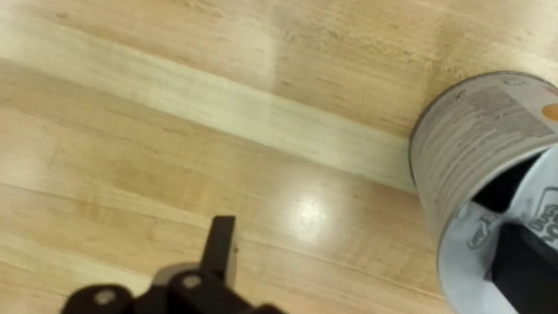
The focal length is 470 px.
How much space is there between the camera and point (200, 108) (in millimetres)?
235

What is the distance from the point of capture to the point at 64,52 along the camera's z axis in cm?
23.4

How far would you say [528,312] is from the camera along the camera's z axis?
0.136 m

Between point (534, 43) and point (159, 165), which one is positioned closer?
point (534, 43)

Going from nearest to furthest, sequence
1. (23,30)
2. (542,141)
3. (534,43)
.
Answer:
(542,141) < (534,43) < (23,30)

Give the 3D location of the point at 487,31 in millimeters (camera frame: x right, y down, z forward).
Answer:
(88, -53, 204)

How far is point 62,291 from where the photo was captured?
0.979 ft

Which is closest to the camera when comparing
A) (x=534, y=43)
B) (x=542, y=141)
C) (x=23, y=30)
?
(x=542, y=141)

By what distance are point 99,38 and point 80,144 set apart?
5.9 centimetres

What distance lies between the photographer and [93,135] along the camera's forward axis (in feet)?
0.819

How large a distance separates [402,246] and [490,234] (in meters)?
0.104

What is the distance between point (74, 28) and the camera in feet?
0.748

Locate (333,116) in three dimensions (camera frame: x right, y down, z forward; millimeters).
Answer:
(26, -19, 228)

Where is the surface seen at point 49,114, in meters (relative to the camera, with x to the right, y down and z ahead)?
(-0.120, -0.022, 0.248)

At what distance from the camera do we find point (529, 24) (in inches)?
7.91

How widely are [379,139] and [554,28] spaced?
0.279ft

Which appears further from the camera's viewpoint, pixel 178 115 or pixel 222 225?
pixel 178 115

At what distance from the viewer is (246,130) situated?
237mm

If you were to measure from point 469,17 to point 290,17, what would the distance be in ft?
0.249

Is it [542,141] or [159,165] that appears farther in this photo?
[159,165]

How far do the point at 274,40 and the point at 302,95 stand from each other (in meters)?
0.029

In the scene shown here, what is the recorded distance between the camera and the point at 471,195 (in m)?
0.143

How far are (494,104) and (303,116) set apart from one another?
86 mm
